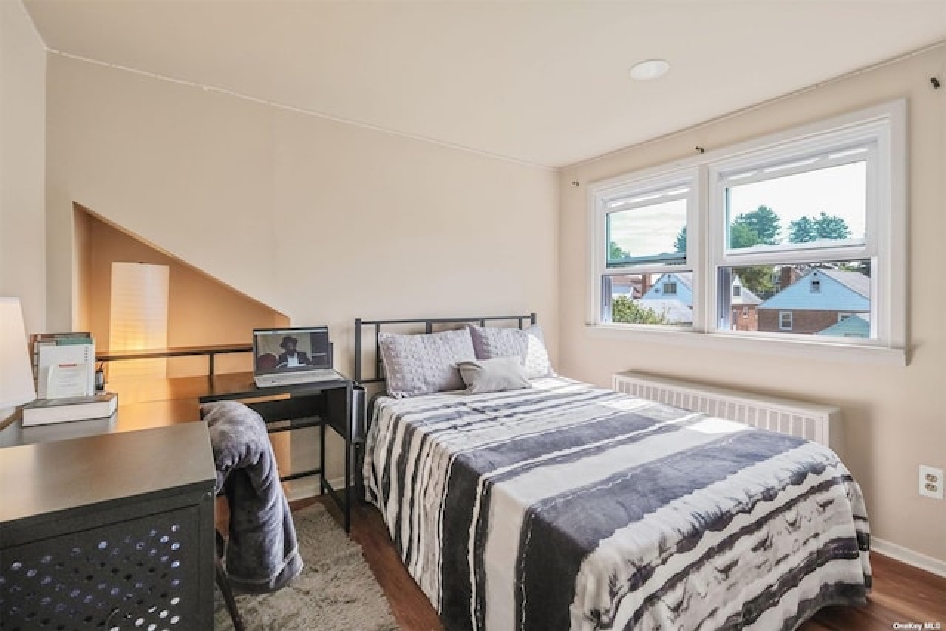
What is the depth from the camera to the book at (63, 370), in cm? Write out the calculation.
Edge pixels: (63, 333), (63, 398)
True size parallel to the image plane: about 22.6 cm
Size in pixels = 398 - 333 = 65 px
Focal length: about 440 px
Depth = focal length * true size / size in pixels = 440 * 22.6 / 65 = 153.0 cm
